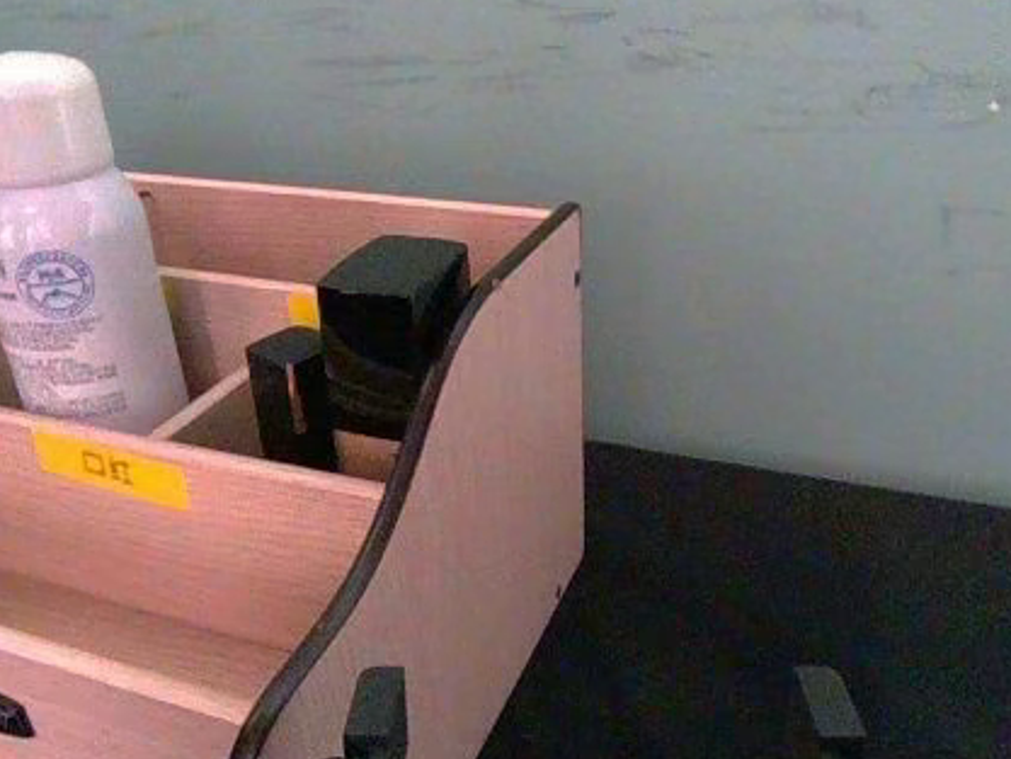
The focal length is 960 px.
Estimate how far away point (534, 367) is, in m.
0.281
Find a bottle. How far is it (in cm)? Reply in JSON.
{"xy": [56, 219], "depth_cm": 24.1}
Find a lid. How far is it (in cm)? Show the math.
Location: (23, 110)
Edges: (11, 51), (41, 183)
Span in pixels = sqrt((41 - 11)^2 + (183 - 51)^2) = 135 px
Physical span: about 3.3 cm
Distance = focal length * physical span / span in pixels = 960 * 3.3 / 135 = 23.5 cm
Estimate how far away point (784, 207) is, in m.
0.372
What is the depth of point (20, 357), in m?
0.257
